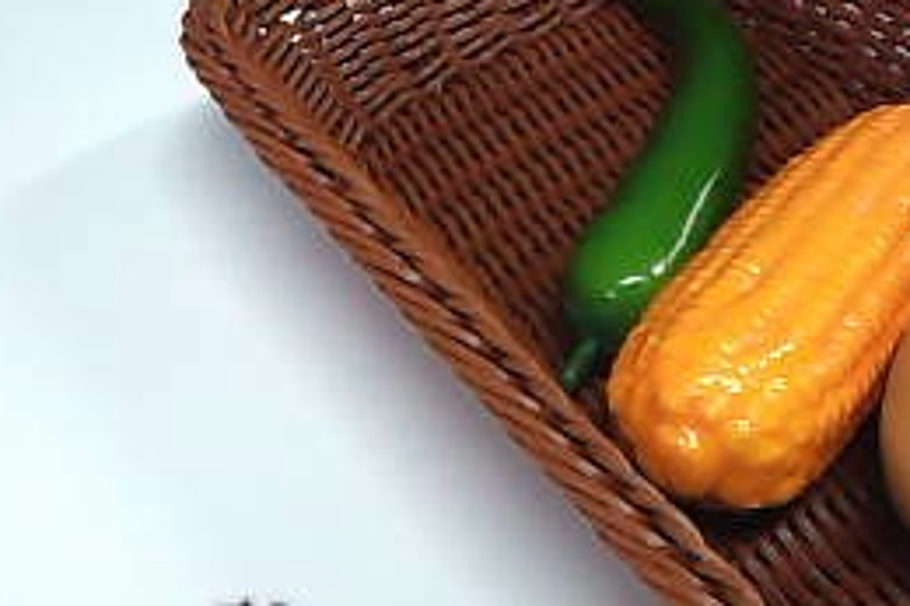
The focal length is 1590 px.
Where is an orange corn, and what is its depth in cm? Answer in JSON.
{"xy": [754, 369], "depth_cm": 33.4}
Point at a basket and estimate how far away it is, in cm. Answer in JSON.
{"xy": [425, 57], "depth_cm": 47.8}
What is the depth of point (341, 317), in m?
0.444
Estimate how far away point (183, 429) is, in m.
0.426
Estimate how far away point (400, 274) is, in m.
0.364
